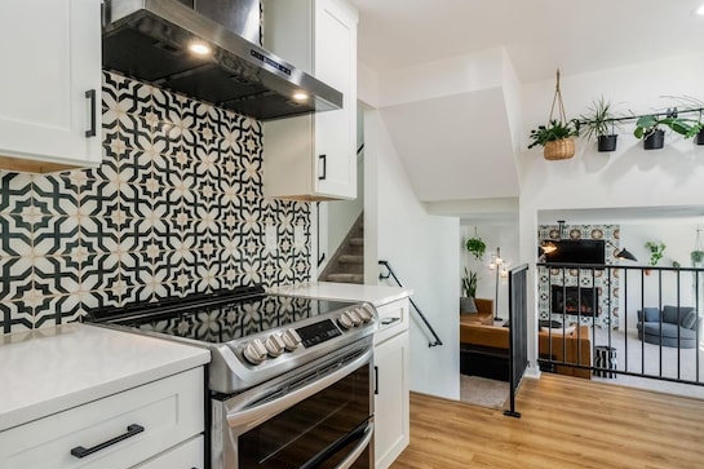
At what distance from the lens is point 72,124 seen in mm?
1142

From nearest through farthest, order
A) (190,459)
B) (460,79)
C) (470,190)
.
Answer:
(190,459) → (460,79) → (470,190)

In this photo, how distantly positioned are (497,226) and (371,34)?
314 inches

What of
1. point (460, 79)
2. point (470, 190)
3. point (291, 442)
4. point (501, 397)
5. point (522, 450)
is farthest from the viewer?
point (501, 397)

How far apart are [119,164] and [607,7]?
279 cm

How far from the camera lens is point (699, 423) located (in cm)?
255

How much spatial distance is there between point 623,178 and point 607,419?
1.97 meters

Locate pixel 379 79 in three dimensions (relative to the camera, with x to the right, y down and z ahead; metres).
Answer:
(0.24, -1.34, 3.46)

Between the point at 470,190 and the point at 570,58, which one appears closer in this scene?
the point at 570,58

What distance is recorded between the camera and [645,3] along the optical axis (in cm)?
231

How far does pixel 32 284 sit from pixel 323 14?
1777 mm

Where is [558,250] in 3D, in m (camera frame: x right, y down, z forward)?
(4.72, 0.35, 8.97)

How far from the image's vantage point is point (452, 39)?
2789 millimetres

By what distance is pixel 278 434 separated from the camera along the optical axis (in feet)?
4.18

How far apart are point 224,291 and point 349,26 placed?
5.38 ft

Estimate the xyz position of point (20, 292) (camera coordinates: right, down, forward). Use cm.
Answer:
(-105, 18, 133)

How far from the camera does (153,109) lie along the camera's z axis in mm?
1689

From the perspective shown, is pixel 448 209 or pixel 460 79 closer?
pixel 460 79

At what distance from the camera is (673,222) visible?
834cm

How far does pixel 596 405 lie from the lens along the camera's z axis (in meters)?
2.84

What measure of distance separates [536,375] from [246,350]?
316 centimetres

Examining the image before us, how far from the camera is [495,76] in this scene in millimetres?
2936

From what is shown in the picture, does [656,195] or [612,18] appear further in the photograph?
[656,195]
